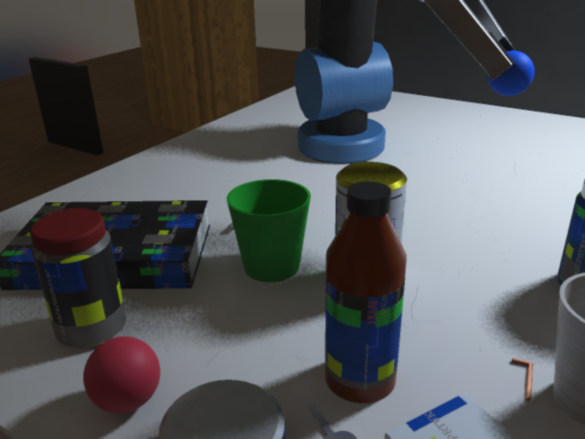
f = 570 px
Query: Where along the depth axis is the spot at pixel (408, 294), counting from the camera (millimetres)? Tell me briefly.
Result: The spot at pixel (408, 294) sits about 564 mm away.
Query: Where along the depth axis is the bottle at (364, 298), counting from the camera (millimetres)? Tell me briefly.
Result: The bottle at (364, 298) sits about 393 mm away.
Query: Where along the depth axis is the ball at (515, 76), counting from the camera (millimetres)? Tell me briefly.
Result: The ball at (515, 76) sits about 521 mm away.
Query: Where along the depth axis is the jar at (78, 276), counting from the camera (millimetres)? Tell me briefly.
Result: The jar at (78, 276) sits about 464 mm away.
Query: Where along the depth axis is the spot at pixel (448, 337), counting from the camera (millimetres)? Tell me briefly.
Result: The spot at pixel (448, 337) sits about 507 mm away.
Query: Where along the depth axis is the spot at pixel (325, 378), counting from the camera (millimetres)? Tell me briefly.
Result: The spot at pixel (325, 378) sits about 460 mm away.
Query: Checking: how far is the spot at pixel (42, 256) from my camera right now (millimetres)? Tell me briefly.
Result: That's 460 mm.
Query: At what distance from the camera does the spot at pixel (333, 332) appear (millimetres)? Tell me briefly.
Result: About 423 mm from the camera.
